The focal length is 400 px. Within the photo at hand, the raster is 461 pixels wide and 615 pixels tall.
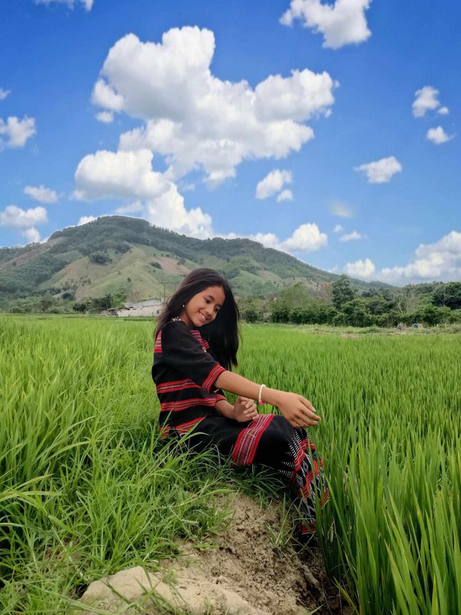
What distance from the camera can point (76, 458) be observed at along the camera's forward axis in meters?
1.54

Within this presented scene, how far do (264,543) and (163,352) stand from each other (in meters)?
0.84

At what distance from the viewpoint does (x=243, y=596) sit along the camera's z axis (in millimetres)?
1167

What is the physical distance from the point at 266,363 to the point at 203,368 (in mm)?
3072

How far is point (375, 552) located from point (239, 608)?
1.29 ft

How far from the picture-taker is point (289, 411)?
58.5 inches

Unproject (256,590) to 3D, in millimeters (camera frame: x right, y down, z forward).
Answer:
(82, 872, 1240)

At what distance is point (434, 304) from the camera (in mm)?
33969

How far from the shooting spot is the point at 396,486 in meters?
1.27

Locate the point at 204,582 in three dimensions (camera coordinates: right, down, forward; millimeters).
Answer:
(-73, 778, 1139)

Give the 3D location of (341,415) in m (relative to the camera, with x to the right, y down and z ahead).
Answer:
(0.71, 0.69, 2.58)

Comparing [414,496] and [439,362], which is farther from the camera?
[439,362]

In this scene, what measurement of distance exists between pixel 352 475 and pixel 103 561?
83 centimetres

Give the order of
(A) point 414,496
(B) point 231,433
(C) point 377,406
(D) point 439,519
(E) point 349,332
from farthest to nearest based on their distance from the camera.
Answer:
(E) point 349,332 > (C) point 377,406 > (B) point 231,433 > (A) point 414,496 > (D) point 439,519

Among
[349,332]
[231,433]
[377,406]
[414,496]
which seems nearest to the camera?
[414,496]

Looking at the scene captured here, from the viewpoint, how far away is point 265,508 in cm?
170

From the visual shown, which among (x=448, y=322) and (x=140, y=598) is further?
(x=448, y=322)

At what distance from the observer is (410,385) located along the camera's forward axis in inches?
140

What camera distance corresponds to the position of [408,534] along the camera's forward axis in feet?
4.22

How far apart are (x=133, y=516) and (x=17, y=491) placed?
35 cm

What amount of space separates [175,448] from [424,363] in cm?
434

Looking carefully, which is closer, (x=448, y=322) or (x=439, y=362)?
(x=439, y=362)

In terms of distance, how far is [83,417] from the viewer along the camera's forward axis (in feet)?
6.09
